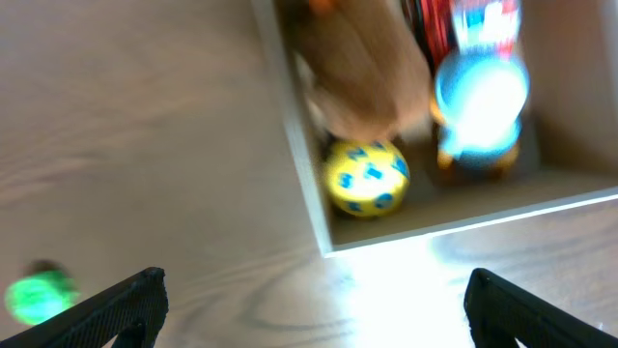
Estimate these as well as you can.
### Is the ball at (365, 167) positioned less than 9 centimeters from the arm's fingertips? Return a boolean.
False

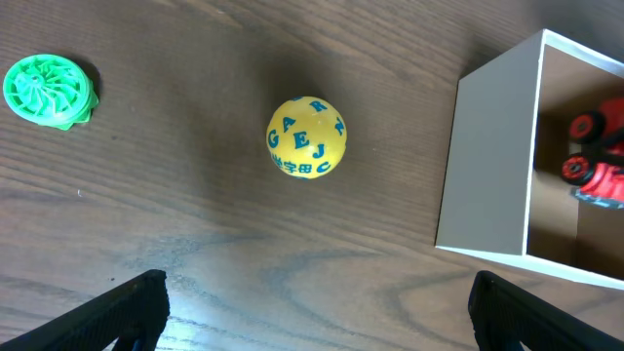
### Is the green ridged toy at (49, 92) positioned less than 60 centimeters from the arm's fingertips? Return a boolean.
True

